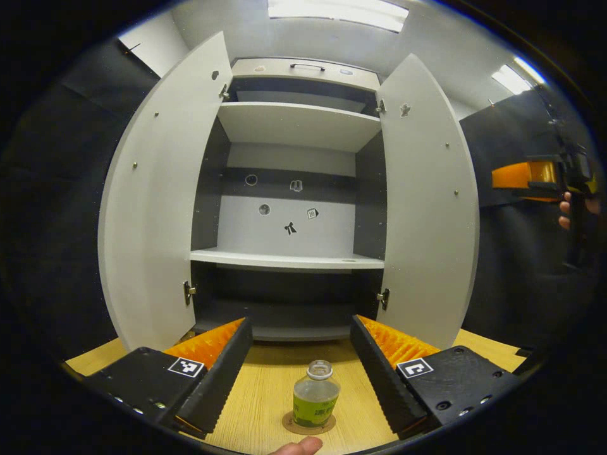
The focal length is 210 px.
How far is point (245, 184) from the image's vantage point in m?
0.660

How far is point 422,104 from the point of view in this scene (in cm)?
28.5

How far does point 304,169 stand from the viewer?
0.690 metres

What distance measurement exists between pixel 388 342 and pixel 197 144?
46.7cm

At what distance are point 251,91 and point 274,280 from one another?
73.2 cm

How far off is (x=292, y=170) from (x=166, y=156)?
0.482m

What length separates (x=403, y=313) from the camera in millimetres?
340

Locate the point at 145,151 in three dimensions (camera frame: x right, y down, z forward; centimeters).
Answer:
(-20.4, -11.2, 18.4)

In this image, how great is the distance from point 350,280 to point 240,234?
0.411 metres

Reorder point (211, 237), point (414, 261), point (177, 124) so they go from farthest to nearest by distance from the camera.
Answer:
point (211, 237) → point (414, 261) → point (177, 124)

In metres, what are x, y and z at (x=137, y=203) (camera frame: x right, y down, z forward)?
(-0.208, -0.035, 0.191)

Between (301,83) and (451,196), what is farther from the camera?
(301,83)

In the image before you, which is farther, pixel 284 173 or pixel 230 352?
pixel 284 173

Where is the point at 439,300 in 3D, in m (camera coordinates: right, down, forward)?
(0.216, 0.132, 0.254)

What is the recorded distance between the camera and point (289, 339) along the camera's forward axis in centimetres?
40.3

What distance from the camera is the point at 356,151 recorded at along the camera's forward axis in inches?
27.65

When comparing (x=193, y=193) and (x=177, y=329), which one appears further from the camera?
(x=193, y=193)

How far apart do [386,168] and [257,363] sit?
2.178 ft

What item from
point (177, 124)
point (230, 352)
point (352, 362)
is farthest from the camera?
point (352, 362)

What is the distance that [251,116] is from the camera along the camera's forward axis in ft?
1.596

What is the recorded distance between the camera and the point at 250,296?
0.638 m

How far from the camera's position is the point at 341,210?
0.709 m

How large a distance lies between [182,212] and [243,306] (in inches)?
14.80
